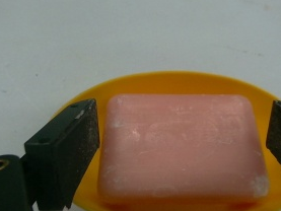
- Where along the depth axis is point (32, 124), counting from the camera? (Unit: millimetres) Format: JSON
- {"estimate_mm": 170}
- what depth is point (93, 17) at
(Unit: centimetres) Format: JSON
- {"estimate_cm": 22.2}
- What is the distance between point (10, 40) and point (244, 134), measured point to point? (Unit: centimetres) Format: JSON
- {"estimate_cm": 21.7}
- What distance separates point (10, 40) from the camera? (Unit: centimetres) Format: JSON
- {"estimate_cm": 21.2}
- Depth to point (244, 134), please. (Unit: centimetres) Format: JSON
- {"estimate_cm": 8.4}
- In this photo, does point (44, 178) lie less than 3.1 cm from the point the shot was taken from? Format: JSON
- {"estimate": false}
